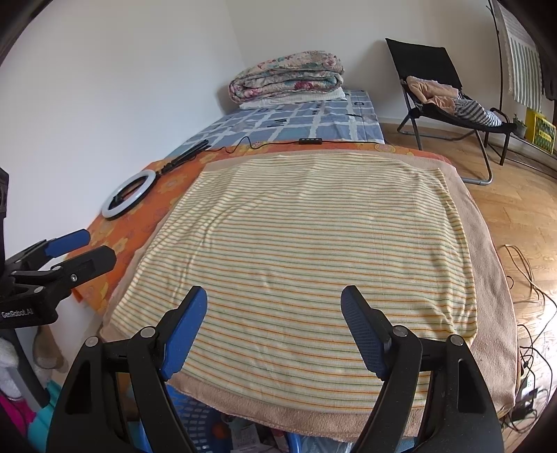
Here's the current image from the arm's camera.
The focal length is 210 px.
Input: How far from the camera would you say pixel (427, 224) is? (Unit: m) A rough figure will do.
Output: ~0.28 m
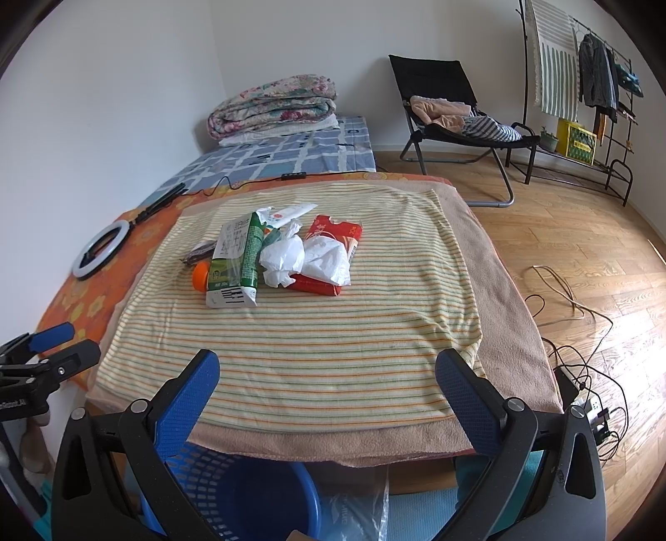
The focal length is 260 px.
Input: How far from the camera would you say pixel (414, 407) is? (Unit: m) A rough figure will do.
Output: ~0.22 m
